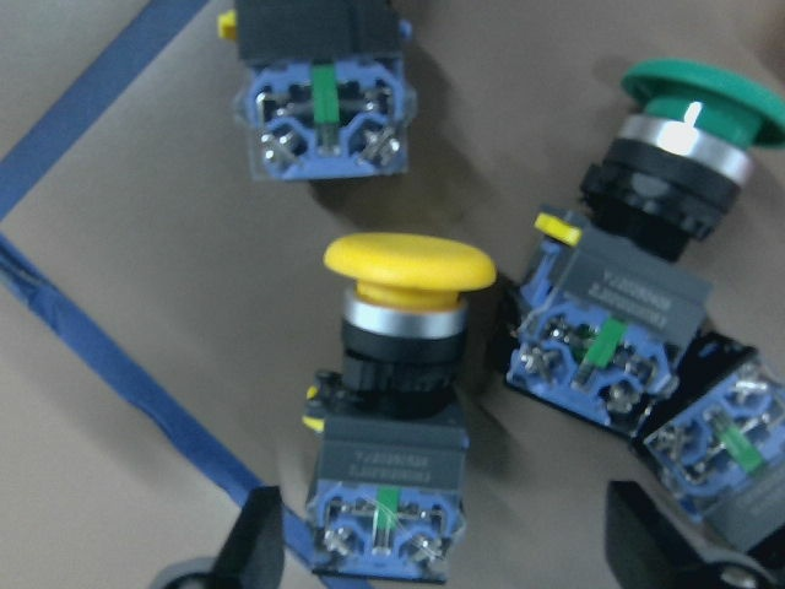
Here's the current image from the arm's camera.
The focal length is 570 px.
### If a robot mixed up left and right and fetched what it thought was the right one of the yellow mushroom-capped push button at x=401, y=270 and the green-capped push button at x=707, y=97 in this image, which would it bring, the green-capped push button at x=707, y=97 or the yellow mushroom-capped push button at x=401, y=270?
the yellow mushroom-capped push button

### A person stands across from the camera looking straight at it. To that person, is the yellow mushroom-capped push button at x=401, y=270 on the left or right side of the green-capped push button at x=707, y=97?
right

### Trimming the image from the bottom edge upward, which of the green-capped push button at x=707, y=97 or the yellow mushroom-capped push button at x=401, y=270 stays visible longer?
the green-capped push button

